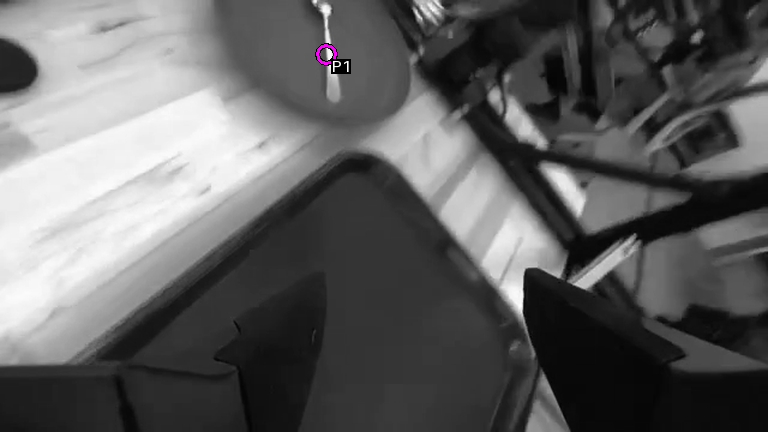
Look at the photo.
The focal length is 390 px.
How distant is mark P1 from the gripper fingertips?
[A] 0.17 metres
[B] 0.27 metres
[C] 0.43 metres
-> C
